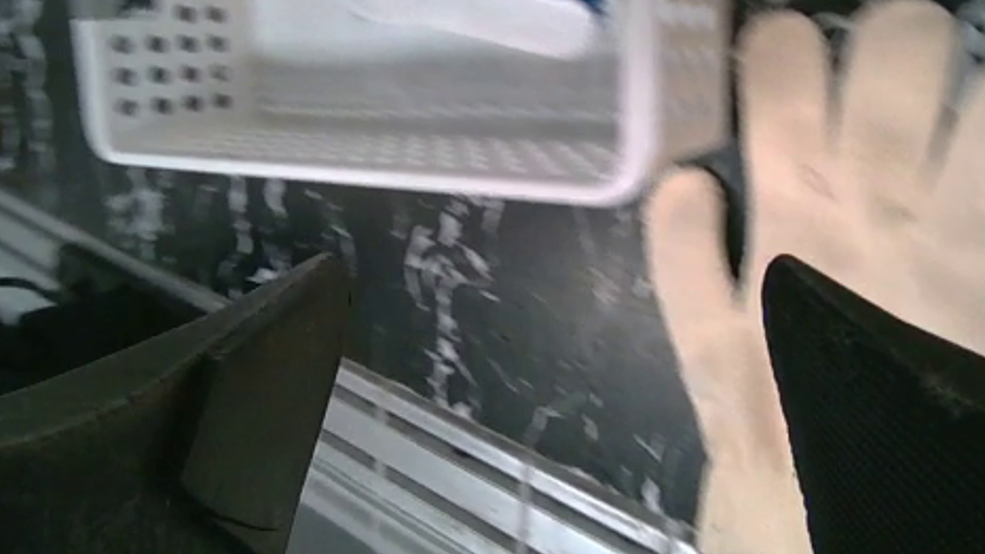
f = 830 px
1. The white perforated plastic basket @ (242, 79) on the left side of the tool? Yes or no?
yes
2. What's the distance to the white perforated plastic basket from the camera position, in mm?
Around 429mm.
